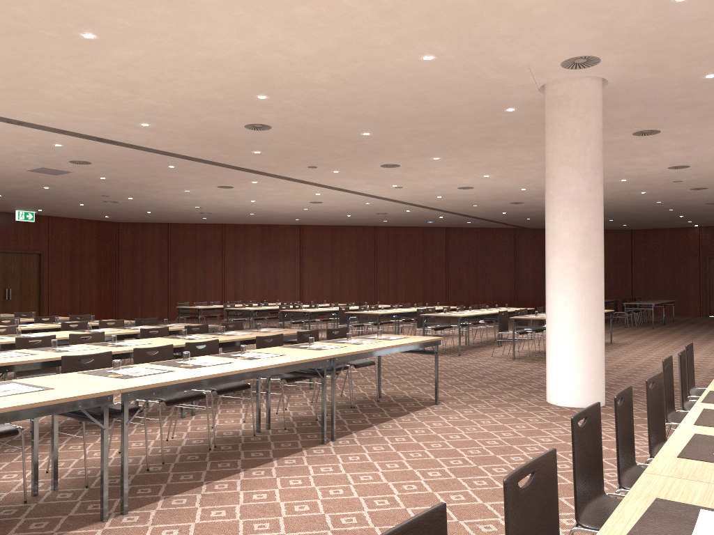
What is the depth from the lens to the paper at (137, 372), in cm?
473.0
